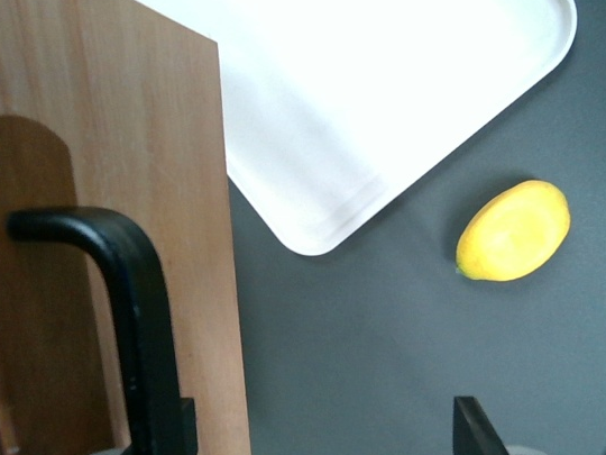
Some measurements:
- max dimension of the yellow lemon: 8.4 cm
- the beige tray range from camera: 32.9 cm
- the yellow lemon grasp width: 5.6 cm
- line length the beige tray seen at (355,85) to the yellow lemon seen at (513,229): 15.9 cm
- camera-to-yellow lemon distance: 28.8 cm
